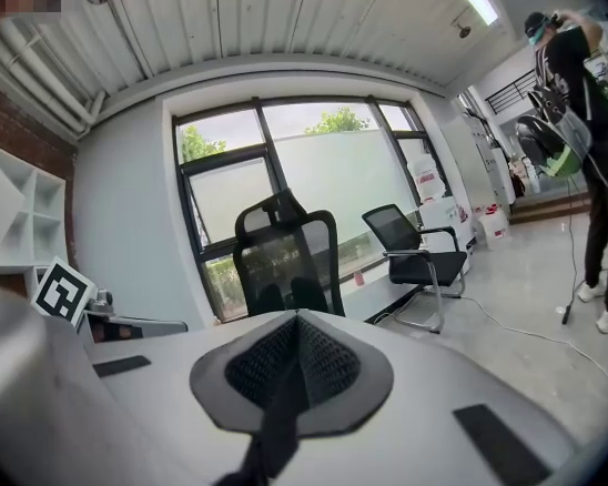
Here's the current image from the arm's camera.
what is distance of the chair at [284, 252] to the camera Approximately 27.7 inches.
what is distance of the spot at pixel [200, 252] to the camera Approximately 52.9 inches.
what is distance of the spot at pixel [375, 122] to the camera Approximately 78.0 inches.
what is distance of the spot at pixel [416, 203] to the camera Approximately 78.4 inches.
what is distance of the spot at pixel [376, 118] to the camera Approximately 77.7 inches.
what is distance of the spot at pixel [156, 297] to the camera Approximately 39.0 inches.
